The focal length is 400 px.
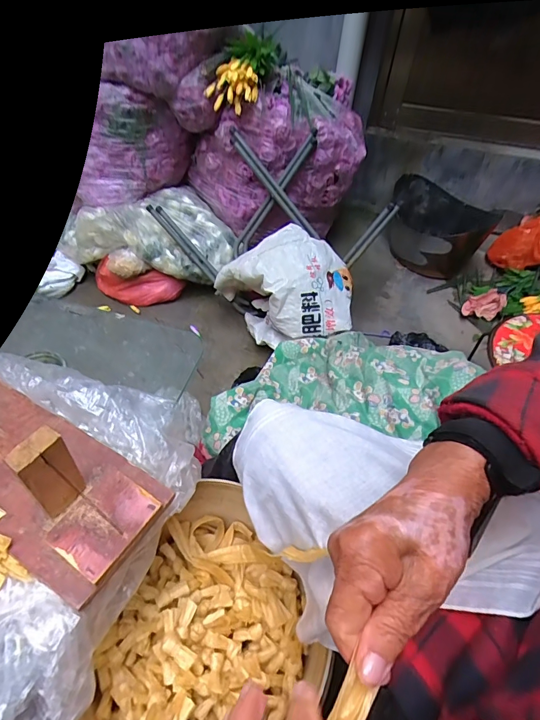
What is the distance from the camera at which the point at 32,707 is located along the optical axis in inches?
11.67

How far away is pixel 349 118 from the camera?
1.22 meters

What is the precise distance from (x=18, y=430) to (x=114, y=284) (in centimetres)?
84.4

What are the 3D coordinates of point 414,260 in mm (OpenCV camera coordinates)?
(504, -347, 1395)

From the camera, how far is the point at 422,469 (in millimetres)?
251

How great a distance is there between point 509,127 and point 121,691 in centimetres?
183.8

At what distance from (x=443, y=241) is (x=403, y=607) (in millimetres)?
1284

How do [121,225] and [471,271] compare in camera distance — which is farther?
[471,271]

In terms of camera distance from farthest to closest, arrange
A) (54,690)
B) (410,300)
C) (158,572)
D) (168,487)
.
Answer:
(410,300) > (158,572) > (168,487) > (54,690)

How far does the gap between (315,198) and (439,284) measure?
1.771ft

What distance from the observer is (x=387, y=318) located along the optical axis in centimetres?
126.4

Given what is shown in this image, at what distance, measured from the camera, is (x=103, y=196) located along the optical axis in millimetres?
1225

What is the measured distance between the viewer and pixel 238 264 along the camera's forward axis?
1.03 m

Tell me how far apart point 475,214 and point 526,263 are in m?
0.28

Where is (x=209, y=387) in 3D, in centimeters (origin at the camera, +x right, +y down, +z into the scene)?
(-15.6, 7.2, 103.7)

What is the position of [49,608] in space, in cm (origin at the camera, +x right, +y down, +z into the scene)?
(-18.0, 20.3, 32.8)

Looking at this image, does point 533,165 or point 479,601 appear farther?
point 533,165

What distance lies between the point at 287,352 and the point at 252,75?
2.379ft

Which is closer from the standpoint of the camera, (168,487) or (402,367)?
(168,487)

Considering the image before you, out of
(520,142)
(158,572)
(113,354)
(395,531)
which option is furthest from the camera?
(520,142)

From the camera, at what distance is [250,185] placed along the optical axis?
117.5 cm

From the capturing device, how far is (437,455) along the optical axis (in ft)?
0.84

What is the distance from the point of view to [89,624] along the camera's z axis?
0.34m
